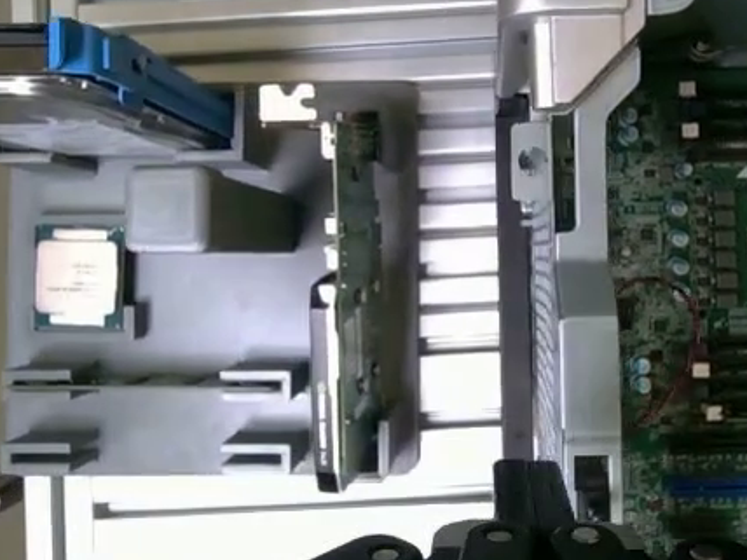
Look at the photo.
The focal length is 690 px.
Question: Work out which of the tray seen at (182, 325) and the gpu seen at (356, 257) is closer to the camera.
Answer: The gpu

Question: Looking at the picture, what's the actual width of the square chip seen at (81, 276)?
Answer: 4.5 centimetres

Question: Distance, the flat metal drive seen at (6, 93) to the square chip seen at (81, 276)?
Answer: 15.1 centimetres

